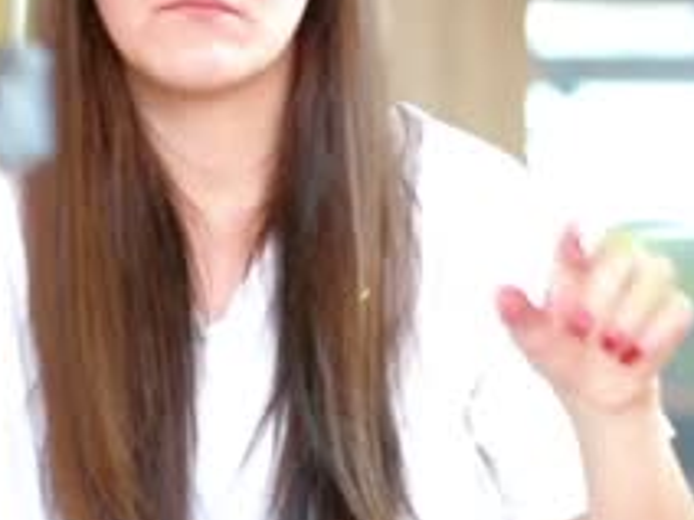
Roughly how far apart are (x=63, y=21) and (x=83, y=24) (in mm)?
13

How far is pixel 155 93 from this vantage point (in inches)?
59.0

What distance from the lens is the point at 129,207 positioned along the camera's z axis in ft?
4.89

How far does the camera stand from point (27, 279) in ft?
4.93

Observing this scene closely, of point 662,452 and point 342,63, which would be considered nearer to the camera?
point 662,452

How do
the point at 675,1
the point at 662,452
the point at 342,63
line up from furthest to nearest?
the point at 675,1 > the point at 342,63 > the point at 662,452

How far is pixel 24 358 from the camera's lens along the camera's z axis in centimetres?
150

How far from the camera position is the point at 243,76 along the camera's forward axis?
146 centimetres

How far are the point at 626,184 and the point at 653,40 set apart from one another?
0.83ft

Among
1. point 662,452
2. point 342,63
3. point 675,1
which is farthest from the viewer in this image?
point 675,1

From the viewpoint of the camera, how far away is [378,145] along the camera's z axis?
1.52 metres

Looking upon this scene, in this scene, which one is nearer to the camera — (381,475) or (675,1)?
(381,475)

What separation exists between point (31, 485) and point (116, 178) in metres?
0.18

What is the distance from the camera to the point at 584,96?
447cm

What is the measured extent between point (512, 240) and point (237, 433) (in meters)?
0.21

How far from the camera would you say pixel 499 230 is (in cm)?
155

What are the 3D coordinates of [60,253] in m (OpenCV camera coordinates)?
(-0.16, 0.00, 1.49)

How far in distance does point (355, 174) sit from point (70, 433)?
0.22 m

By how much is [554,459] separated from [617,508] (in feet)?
0.56

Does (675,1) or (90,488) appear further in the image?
(675,1)

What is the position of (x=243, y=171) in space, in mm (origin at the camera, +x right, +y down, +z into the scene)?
(-59, -51, 1521)

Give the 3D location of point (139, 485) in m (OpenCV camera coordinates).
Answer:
(-0.11, 0.12, 1.42)

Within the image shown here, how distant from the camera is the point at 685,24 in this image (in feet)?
14.8
